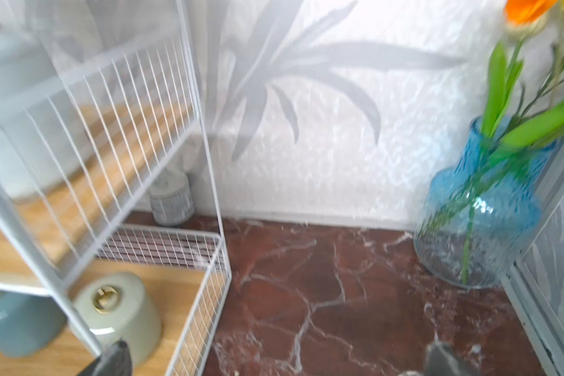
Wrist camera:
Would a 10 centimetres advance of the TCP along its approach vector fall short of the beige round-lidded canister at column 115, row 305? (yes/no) yes
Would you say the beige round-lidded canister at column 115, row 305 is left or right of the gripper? left
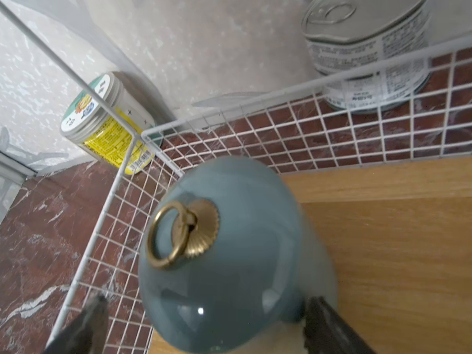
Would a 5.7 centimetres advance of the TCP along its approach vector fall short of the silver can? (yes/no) yes
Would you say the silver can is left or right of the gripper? right
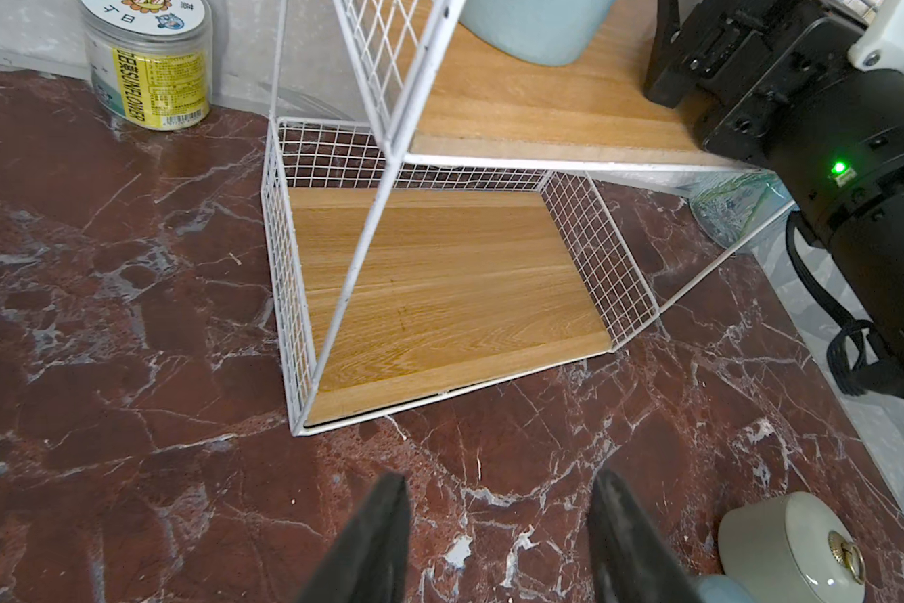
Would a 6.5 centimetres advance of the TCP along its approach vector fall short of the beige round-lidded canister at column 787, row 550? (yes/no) yes
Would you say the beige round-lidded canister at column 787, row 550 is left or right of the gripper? right
